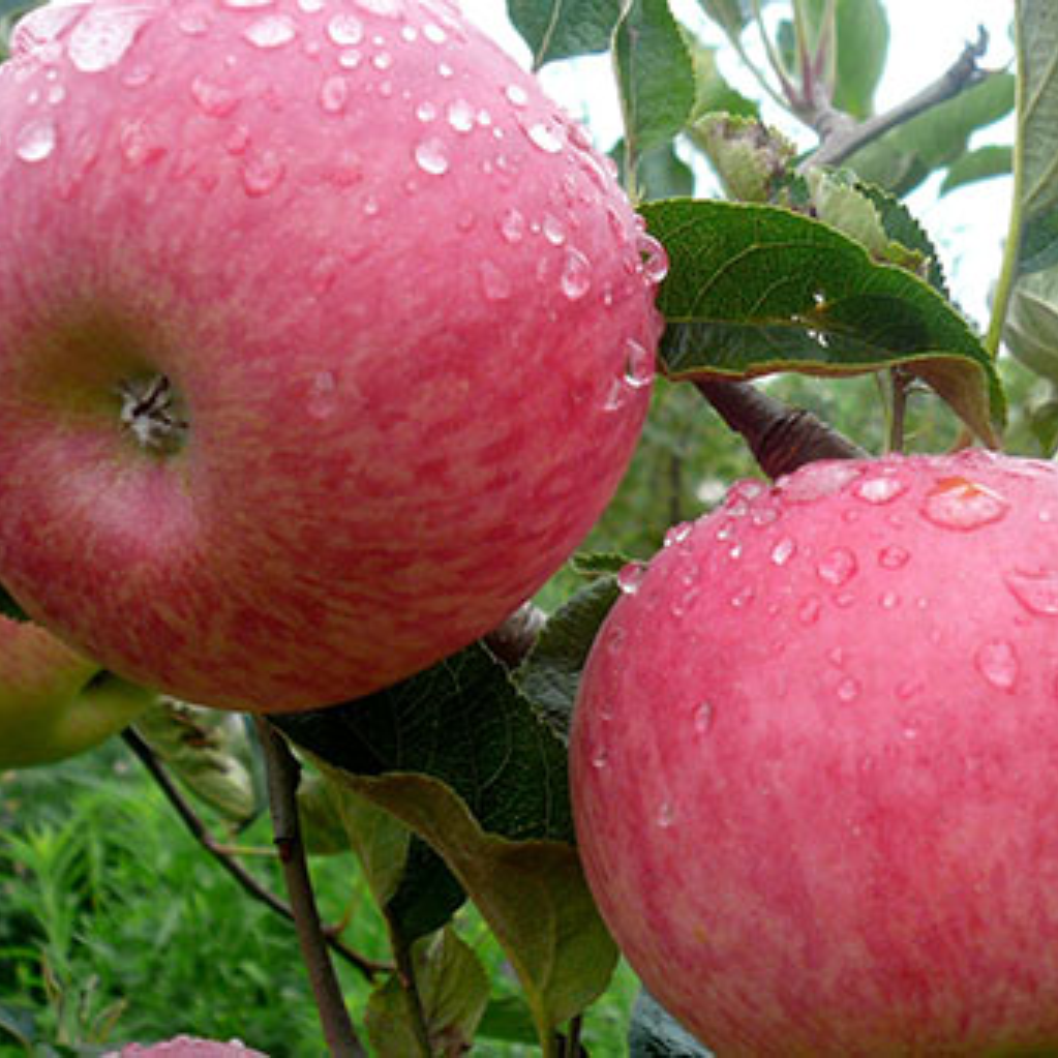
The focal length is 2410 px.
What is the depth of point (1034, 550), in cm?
26.9
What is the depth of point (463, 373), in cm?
24.8
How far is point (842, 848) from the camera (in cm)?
25.7
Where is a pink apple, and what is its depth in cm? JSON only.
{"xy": [926, 764], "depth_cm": 25.7}
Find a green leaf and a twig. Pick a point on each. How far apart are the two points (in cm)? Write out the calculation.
Green leaf: at (479, 814), depth ≈ 30.3 cm
Twig: at (305, 895), depth ≈ 33.2 cm
Offset across the image ≈ 3.0 cm
Depth offset = 33.2 - 30.3 = 2.9 cm
Distance = √(offset across the image² + depth offset²) = √(3.0² + 2.9²) = 4.2 cm
